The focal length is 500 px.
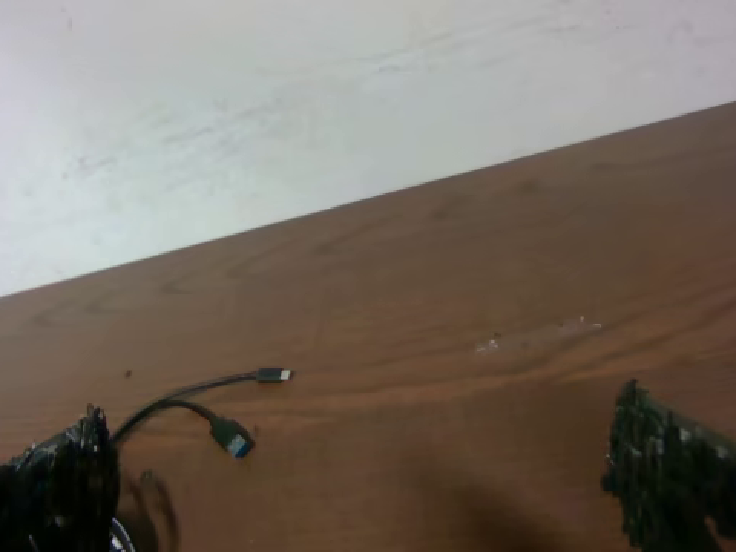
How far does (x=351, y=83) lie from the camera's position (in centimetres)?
54.9

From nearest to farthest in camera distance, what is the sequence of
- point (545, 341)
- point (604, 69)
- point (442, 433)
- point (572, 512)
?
point (572, 512) → point (442, 433) → point (545, 341) → point (604, 69)

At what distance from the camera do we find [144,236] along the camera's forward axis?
668 mm

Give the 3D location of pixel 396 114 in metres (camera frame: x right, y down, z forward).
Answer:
(0.032, -0.183, 0.564)

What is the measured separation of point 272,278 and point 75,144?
0.32m

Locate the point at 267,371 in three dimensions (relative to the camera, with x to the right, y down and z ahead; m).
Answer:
(-0.079, 0.075, 0.389)

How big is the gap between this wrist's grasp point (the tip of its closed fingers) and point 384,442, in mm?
221

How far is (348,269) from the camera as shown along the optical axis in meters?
0.49

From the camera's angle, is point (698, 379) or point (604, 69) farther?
point (604, 69)

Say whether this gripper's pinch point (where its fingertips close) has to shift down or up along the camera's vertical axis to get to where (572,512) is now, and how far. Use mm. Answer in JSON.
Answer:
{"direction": "down", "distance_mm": 78}

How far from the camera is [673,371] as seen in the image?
0.29 meters

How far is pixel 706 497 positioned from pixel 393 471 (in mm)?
237

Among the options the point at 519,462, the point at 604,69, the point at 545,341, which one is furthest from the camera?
the point at 604,69

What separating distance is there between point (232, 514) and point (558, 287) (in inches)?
10.77

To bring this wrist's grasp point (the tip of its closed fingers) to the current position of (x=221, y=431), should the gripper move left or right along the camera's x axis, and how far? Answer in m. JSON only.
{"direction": "left", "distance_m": 0.099}

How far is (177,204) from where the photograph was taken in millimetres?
639

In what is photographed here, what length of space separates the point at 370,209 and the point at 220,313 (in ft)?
0.70

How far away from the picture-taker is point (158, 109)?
575mm

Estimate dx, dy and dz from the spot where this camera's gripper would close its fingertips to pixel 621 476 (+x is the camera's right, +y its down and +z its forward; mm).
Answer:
(48, 0, -7)

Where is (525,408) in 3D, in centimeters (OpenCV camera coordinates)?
(9.2, 7.8, 29.5)

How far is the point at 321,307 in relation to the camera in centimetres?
44.9

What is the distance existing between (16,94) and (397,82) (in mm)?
457

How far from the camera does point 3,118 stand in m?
0.59

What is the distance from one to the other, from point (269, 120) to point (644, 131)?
0.42m

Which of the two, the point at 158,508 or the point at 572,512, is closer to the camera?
the point at 572,512

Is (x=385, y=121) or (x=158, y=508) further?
(x=385, y=121)

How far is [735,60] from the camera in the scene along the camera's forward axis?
52.0 centimetres
